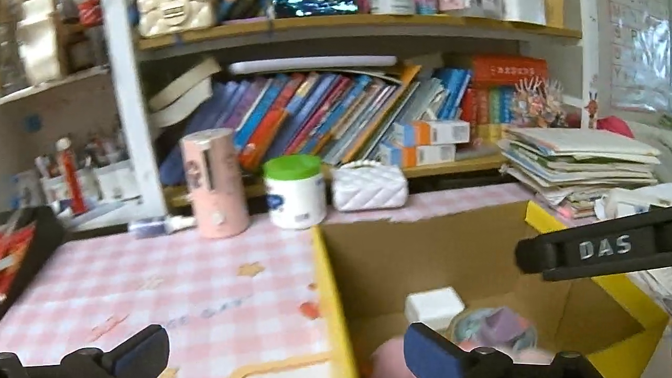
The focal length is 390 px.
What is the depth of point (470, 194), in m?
0.690
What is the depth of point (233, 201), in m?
0.617
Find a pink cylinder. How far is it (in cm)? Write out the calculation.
Pixel: (212, 166)
Edge pixels: (205, 130), (225, 237)
Apparent span = sqrt((225 - 205)**2 + (237 - 130)**2) = 109 px
Actual span ~ 17.2 cm
Distance = focal length * actual span / apparent span = 390 * 17.2 / 109 = 61.5 cm
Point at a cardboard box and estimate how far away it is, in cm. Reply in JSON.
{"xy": [415, 133], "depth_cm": 71.0}
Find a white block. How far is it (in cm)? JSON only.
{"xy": [436, 308], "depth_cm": 37.4}
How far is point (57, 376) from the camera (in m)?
0.079
